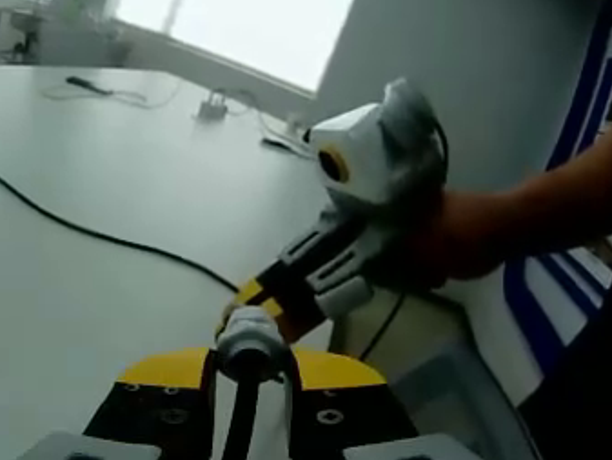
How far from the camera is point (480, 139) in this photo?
2.220 metres

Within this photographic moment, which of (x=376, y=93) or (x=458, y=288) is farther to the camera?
(x=458, y=288)

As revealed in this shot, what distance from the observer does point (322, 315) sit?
9.36 inches

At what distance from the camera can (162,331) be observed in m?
0.377

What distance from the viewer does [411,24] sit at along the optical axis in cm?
206.2

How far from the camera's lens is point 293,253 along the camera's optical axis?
0.282 m

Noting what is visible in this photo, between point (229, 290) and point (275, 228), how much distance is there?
0.836 feet

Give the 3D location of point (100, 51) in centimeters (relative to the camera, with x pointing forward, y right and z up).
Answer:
(153.3, -99.0, 85.7)

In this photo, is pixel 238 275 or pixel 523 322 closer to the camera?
pixel 238 275

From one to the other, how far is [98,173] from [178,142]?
1.233 feet

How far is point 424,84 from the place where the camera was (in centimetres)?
217.7

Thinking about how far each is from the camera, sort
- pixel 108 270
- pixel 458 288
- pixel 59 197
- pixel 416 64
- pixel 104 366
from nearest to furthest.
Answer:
pixel 104 366 → pixel 108 270 → pixel 59 197 → pixel 416 64 → pixel 458 288

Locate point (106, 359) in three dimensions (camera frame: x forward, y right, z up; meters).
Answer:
(0.307, -0.177, -0.125)

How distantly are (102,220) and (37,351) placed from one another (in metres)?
0.263

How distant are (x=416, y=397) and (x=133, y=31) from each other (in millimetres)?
2937

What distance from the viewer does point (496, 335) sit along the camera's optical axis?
209.2 centimetres

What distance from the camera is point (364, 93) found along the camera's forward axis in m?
2.266

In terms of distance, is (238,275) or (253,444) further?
(238,275)

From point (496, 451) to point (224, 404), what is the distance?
0.236 m

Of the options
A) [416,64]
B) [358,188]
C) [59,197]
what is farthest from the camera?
[416,64]

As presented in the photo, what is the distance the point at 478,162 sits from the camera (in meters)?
2.268

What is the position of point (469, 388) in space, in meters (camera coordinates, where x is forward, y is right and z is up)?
(0.275, 0.135, -0.131)

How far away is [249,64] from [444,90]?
1283 mm
